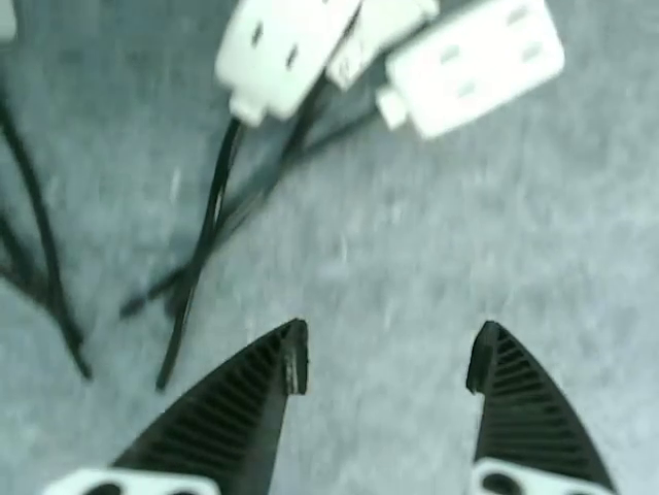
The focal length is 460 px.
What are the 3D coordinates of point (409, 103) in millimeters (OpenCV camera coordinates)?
(22, -47, 150)

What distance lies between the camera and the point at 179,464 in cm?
8.0

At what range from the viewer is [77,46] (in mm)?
155

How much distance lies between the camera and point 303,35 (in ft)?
0.446

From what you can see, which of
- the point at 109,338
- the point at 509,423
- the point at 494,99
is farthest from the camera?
the point at 109,338

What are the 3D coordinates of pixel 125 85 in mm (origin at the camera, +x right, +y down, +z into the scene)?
(-74, -56, 160)

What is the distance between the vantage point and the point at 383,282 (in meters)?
0.190

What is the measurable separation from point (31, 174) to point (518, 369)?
6.95 inches

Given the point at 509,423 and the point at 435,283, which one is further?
the point at 435,283

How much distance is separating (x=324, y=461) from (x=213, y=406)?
15.7cm

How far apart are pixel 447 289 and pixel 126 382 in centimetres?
14.8

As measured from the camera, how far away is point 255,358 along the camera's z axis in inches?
4.12

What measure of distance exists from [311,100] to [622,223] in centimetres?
13.0

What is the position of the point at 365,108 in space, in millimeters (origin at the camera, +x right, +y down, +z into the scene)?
(9, -49, 164)

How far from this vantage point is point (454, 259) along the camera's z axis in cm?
18.7

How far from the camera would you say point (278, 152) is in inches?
6.67

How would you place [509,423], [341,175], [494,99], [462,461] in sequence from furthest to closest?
[462,461] > [341,175] > [494,99] > [509,423]

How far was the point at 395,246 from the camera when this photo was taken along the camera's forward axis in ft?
0.606

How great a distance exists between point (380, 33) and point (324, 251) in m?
0.081

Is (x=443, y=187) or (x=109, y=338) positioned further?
(x=109, y=338)

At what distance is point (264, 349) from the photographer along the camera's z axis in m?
0.108

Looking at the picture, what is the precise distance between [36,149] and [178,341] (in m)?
0.092
